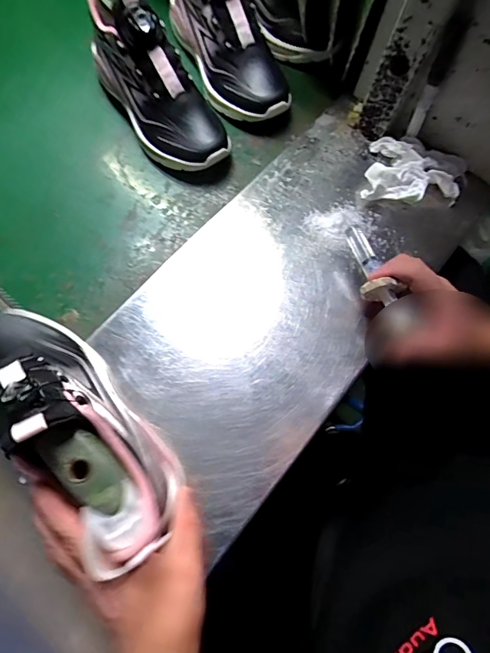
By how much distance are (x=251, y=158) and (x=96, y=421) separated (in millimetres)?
381

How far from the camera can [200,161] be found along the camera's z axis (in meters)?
0.47

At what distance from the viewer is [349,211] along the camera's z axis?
0.46m

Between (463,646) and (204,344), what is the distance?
0.961ft

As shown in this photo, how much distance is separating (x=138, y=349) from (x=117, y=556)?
0.20 m

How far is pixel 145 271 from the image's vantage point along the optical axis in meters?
0.45

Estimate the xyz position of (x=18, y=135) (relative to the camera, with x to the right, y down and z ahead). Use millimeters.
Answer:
(-290, -244, 499)

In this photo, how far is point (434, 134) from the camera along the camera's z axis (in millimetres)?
452

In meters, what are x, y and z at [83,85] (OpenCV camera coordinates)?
(-0.208, -0.311, 0.506)

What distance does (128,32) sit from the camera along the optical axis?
16.20 inches

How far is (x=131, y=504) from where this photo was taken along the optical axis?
0.822 ft

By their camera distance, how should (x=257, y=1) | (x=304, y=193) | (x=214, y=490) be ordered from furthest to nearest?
(x=257, y=1) → (x=304, y=193) → (x=214, y=490)

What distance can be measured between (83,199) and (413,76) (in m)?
0.39

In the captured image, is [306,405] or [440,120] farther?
[440,120]

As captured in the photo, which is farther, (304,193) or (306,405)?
(304,193)

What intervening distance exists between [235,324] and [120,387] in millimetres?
130

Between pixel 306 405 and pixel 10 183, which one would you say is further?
pixel 10 183

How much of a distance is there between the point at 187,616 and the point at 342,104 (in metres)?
0.55

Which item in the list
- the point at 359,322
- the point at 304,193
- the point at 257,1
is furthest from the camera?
the point at 257,1

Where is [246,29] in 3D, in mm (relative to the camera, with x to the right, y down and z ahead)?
(1, -346, 456)

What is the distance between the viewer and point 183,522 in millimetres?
284

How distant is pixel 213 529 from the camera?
0.35 metres

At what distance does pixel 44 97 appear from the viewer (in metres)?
0.51
